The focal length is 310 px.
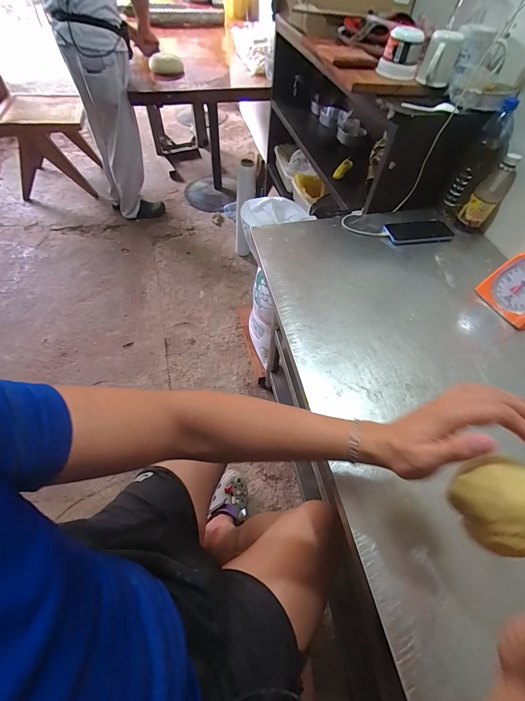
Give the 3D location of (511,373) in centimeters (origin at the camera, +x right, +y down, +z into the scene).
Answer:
(45.6, 4.3, 57.5)

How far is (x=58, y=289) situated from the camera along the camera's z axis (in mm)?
1617

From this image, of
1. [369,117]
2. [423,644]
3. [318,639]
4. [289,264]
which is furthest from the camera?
[369,117]

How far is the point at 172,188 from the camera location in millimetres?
2238

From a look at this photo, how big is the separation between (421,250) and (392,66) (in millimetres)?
424

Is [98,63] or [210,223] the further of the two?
[210,223]

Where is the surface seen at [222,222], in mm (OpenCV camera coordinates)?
(-267, -845, 2077)

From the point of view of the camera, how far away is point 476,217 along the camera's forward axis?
775 millimetres

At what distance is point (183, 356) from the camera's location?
1.494m

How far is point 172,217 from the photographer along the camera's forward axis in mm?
2083

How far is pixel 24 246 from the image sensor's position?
1.758 m

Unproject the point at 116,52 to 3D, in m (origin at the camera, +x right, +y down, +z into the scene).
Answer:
(-0.572, -1.163, 1.228)

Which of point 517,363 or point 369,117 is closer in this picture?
point 517,363

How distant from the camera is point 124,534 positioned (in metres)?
0.536

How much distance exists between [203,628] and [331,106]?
1686 mm

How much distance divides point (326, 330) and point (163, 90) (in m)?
1.547

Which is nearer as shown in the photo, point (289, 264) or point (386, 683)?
point (289, 264)

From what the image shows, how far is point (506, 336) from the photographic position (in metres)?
0.637

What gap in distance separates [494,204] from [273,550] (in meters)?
0.917

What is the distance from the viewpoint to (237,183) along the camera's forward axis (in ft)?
7.024

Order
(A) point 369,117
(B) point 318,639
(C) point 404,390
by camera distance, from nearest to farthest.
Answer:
(C) point 404,390
(B) point 318,639
(A) point 369,117

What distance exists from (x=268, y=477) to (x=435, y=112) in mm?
1181

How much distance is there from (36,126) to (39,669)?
2264 millimetres
